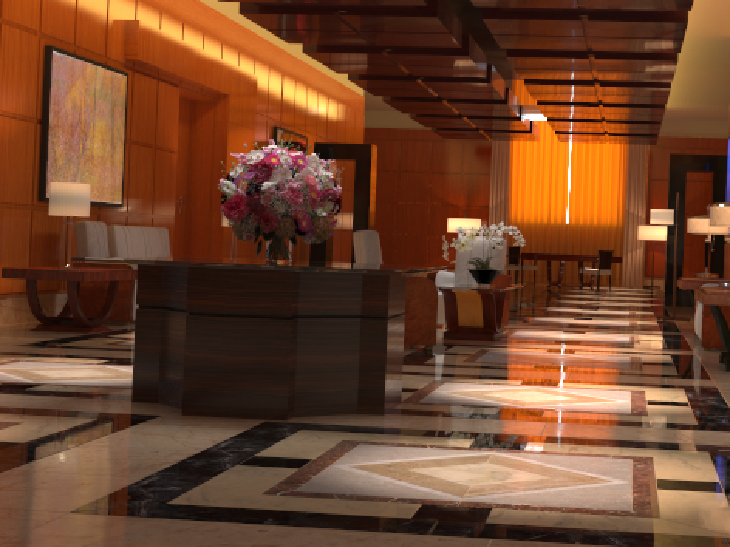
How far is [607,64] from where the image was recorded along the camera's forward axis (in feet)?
57.2

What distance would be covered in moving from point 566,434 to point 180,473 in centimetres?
208

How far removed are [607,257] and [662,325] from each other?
39.0ft

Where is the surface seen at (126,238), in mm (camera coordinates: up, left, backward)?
(364, 2448, -14383)

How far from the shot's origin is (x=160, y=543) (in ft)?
13.0

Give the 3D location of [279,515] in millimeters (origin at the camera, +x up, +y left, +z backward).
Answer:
(-761, 266, -4383)

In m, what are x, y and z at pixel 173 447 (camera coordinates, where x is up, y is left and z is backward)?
(-0.71, 0.77, -5.72)

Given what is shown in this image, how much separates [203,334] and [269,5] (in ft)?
28.6

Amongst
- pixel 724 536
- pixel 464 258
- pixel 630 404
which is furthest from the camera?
pixel 464 258

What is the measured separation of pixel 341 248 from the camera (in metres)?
26.4

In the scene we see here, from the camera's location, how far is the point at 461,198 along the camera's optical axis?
34.2m

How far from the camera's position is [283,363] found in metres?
6.63

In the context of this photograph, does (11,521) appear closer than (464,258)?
Yes

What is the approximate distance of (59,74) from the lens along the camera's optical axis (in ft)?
43.4

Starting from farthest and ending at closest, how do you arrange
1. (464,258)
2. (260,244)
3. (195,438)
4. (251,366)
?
(464,258), (260,244), (251,366), (195,438)

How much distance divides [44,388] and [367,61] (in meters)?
11.3

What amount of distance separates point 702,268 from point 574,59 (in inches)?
674

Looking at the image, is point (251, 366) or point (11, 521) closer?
point (11, 521)

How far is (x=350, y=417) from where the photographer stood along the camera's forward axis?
6.81 metres

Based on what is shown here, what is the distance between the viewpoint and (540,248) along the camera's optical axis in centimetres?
3375

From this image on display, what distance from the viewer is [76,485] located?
4.81 m

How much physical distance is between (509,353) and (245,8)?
5651mm

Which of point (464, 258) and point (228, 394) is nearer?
point (228, 394)
